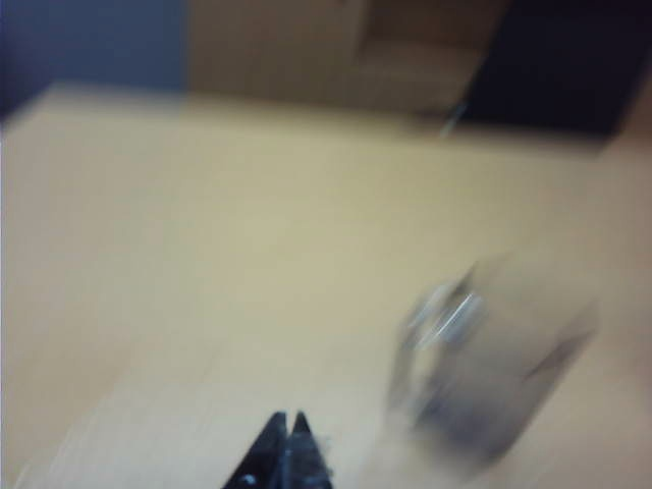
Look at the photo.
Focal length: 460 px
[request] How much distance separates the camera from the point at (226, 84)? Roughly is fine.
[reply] ~149 centimetres
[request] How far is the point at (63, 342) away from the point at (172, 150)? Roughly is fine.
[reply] ~50 centimetres
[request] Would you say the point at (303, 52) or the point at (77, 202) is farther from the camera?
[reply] the point at (303, 52)
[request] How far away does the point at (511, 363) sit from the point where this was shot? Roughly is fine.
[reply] ~27 centimetres
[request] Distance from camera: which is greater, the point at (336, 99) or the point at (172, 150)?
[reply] the point at (336, 99)
